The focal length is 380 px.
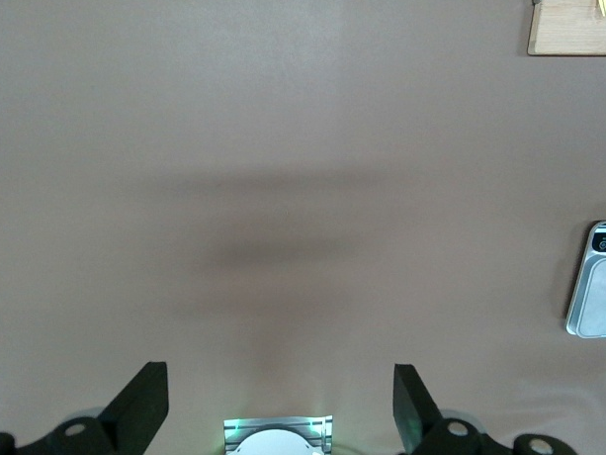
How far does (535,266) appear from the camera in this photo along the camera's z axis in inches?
23.96

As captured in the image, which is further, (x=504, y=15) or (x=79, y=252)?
(x=79, y=252)

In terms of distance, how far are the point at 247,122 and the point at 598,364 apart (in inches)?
29.22

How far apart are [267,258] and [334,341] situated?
185 mm

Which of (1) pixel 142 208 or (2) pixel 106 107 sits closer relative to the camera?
(2) pixel 106 107

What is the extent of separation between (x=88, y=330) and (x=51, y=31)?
0.421m

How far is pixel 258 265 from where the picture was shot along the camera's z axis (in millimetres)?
577

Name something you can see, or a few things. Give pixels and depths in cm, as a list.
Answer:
- scale [597, 281]: 59.2 cm

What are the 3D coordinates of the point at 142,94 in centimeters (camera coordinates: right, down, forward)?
(-20.5, -17.1, 49.1)

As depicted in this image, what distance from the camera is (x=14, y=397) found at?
626 mm

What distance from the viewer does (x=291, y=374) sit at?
0.645 metres

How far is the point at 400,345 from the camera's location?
641 millimetres

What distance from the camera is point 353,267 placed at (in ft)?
1.931

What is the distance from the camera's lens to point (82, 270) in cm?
56.2

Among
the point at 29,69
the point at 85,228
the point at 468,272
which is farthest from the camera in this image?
the point at 468,272

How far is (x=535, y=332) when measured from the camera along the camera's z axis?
651 millimetres

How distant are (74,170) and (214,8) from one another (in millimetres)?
280

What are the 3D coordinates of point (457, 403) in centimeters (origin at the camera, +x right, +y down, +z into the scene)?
(28.1, 32.0, 69.1)
